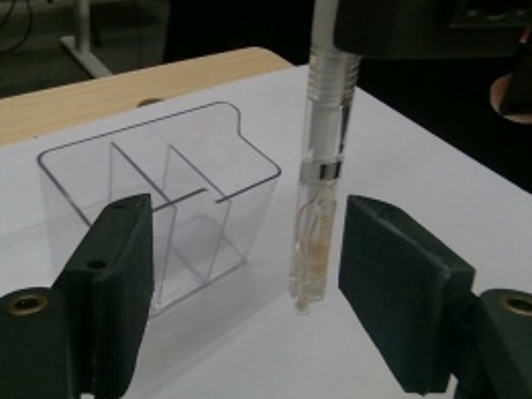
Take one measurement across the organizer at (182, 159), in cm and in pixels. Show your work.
Real size ≈ 11.8 cm
Edges: (140, 125), (189, 296)
Size in pixels = √((189 − 140)² + (296 − 125)²) = 178 px
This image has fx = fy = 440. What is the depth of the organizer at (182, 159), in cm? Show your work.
Distance = focal length × real size ÷ size in pixels = 440 × 11.8 ÷ 178 = 29.2 cm
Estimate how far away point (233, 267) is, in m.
0.32
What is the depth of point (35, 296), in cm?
7.0
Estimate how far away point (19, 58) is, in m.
1.67
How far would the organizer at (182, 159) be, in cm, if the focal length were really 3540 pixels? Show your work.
Distance = focal length × real size ÷ size in pixels = 3540 × 11.8 ÷ 178 = 234.7 cm
